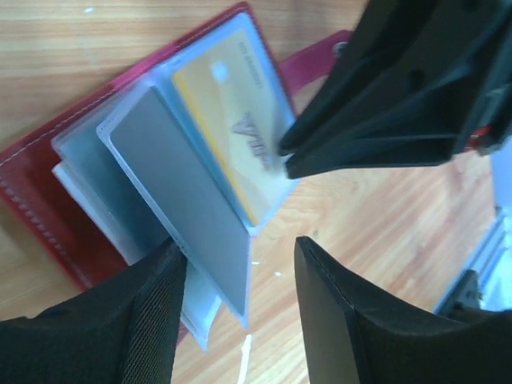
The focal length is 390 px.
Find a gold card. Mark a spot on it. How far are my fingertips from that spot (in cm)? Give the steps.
Where the fingertips would meet: at (242, 242), depth ≈ 14.9 cm
Gold card: at (238, 108), depth ≈ 19.1 cm
Forward = object depth − fingertip depth = 19.1 − 14.9 = 4.2 cm
Right of the fingertips ≈ -0.2 cm
Down from the fingertips ≈ -6.0 cm
Total distance = √(forward² + right² + down²) = √(4.2² + (-0.2)² + (-6.0)²) = 7.3 cm
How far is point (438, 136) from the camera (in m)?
0.170
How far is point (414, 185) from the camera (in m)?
0.379
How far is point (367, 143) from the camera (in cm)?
17.9
